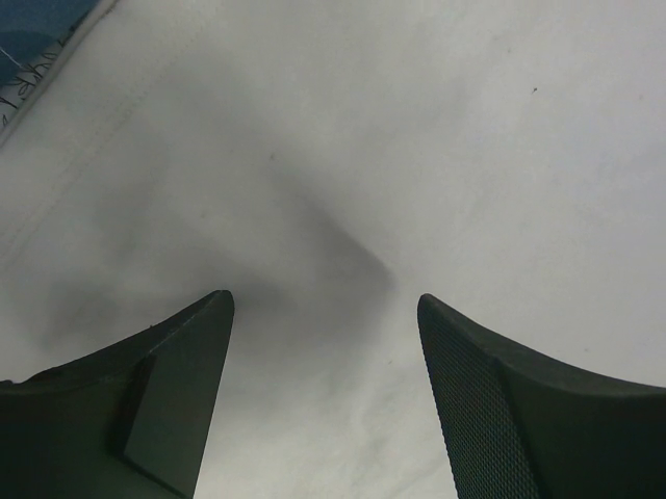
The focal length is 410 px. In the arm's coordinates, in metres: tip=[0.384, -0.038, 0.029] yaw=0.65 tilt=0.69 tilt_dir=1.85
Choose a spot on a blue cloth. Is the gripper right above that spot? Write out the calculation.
Blue cloth: at (31, 23)
Going straight down, the gripper lands at: (313, 292)
Gap right in the picture ≈ -0.077 m
Gap up in the picture ≈ 0.085 m
Picture right, in the arm's axes = (cos(yaw), sin(yaw)) = (cos(0.65), sin(0.65)) = (0.796, 0.605)
Picture up, in the arm's axes = (-sin(yaw), cos(yaw)) = (-0.605, 0.796)
Move = gap right × picture right + gap up × picture up = -0.077 × (0.796, 0.605) + 0.085 × (-0.605, 0.796) = (-0.113, 0.021) m
Goal = tip + move = (0.384, -0.038) + (-0.113, 0.021) = (0.271, -0.017) m
Length of the move = √((-0.113)² + 0.021²) = 0.115 m
Lined up (within 0.02 m)? 0.115 ≥ 0.02, so no
